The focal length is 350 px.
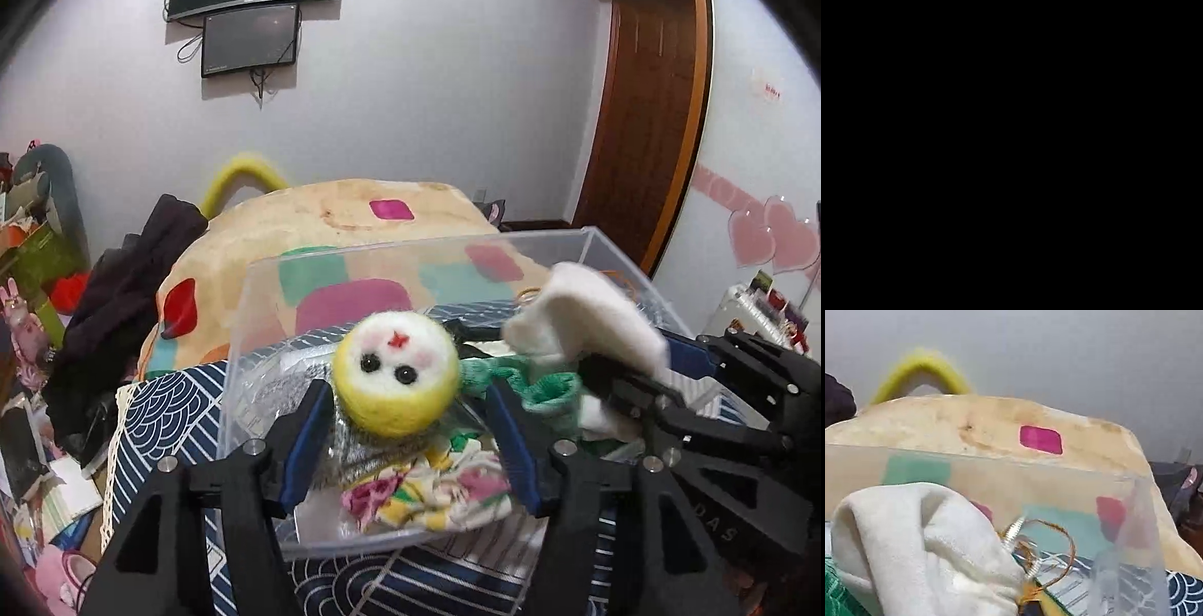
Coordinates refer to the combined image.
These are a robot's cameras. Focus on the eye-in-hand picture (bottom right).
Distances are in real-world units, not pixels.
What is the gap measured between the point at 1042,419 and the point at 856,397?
1.064 meters

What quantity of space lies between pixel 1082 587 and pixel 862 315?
1.480 metres

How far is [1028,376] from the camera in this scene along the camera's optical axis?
1.477 m

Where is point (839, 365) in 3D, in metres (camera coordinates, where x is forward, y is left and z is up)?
(1.401, 0.760, 0.472)

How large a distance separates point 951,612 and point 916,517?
30 mm

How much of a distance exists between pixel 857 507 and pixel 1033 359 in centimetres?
142.6

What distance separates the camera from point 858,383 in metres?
1.449

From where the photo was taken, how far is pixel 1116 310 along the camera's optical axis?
1.344 m

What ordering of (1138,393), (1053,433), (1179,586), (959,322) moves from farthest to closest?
(1138,393)
(959,322)
(1053,433)
(1179,586)

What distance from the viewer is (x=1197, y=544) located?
1.450 m

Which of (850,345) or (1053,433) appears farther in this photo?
(850,345)

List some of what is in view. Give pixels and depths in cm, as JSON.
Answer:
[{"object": "white drawstring pouch", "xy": [945, 594], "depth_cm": 8.7}]

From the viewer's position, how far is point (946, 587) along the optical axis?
0.291ft

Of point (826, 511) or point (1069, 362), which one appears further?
point (1069, 362)

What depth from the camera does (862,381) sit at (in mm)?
1445

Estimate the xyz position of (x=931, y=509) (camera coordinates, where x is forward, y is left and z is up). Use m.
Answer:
(0.107, 0.026, -0.014)

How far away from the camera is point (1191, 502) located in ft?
4.900

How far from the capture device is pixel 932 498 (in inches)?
4.35
